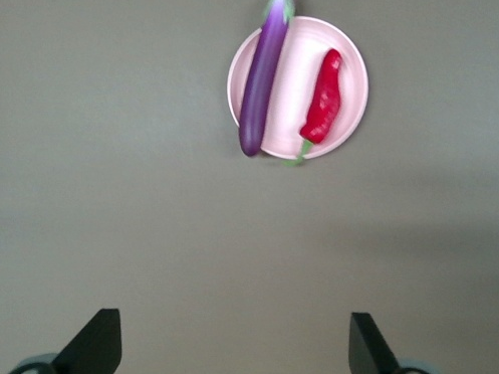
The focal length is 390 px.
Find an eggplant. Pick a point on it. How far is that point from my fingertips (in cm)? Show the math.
Where the fingertips would meet: at (235, 334), depth ≈ 16.4 cm
Eggplant: at (280, 9), depth ≈ 50.4 cm
Forward = object depth − fingertip depth = 50.4 − 16.4 = 34.0 cm
Right of the fingertips ≈ 3.7 cm
Down from the fingertips ≈ -29.3 cm
Total distance = √(forward² + right² + down²) = √(34.0² + 3.7² + (-29.3)²) = 45.0 cm
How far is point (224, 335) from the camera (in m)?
0.639
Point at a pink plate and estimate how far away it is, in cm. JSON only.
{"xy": [311, 36], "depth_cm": 55.8}
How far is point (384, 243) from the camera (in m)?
0.590
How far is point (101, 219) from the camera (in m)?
0.643
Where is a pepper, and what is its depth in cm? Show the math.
Pixel: (327, 98)
Opposite edges: (309, 149), (341, 55)
Size in the image = √((341 − 309)² + (149 − 55)²) = 99 px
Actual size ≈ 13.7 cm
Distance from the camera = focal length × actual size ÷ size in the image = 390 × 13.7 ÷ 99 = 54.0 cm
